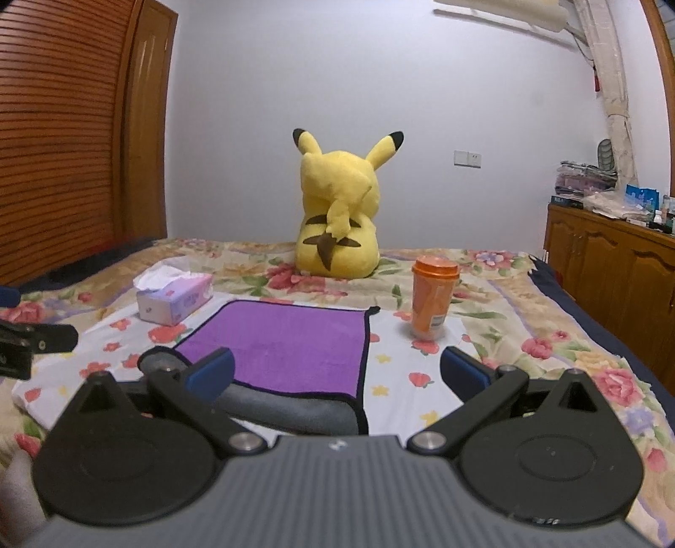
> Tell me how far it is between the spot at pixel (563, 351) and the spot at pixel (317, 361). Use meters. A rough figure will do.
0.48 m
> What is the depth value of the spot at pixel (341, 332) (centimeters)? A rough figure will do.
53 cm
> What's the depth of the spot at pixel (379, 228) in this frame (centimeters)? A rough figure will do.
183 cm
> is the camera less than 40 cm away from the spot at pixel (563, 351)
no
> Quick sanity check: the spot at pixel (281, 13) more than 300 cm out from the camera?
no
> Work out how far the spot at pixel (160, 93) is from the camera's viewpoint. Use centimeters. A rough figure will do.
157 cm
